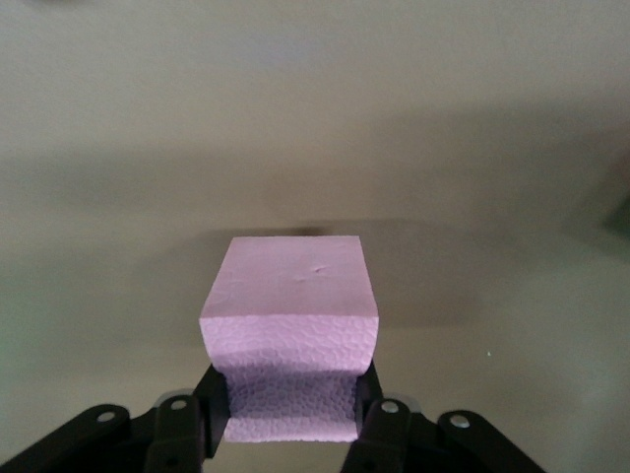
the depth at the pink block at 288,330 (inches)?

5.0 in

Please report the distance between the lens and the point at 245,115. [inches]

7.6 in

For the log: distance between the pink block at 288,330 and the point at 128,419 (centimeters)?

5.3 cm

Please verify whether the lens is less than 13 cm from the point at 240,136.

no

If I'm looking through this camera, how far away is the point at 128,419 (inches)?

4.3 in

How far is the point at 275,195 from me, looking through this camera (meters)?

0.212 m

